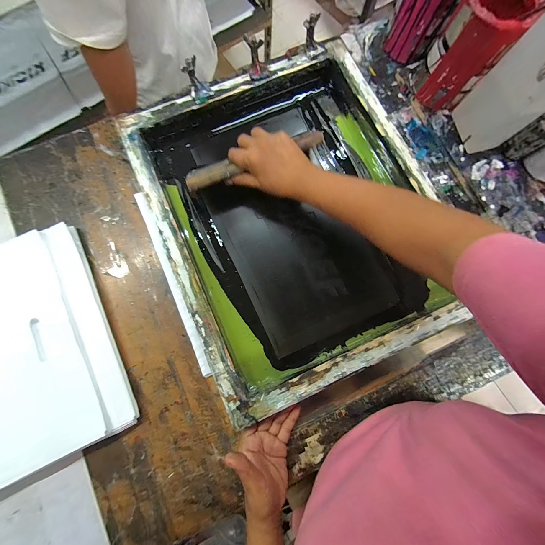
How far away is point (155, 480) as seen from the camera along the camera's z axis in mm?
382

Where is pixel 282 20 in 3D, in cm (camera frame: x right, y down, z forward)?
(6.7, -163.6, 155.1)

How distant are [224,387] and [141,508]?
24.5cm

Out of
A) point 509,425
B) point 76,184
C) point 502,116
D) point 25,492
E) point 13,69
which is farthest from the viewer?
point 13,69

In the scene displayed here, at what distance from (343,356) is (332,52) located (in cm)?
56.2

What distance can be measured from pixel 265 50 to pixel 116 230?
1.19 meters

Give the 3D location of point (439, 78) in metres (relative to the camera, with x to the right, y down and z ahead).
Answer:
(0.297, -0.344, 0.425)

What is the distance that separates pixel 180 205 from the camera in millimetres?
444

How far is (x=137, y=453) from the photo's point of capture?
387 mm

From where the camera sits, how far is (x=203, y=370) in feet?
1.31

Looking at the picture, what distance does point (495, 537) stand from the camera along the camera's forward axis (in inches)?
5.80

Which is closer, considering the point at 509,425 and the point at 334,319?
the point at 509,425

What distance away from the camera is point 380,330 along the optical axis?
398 mm

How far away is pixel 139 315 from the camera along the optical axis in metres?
0.42

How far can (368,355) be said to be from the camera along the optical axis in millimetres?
360

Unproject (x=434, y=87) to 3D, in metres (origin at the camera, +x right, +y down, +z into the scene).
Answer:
(0.298, -0.340, 0.440)

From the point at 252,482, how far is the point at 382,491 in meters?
0.16

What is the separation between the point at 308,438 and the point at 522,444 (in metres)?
0.29

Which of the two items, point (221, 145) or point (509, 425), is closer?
point (509, 425)

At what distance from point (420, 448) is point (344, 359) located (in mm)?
139

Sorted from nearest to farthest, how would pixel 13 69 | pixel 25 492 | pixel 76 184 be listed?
pixel 25 492
pixel 76 184
pixel 13 69

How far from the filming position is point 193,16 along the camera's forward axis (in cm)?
53.5

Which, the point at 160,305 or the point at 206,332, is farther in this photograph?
the point at 160,305
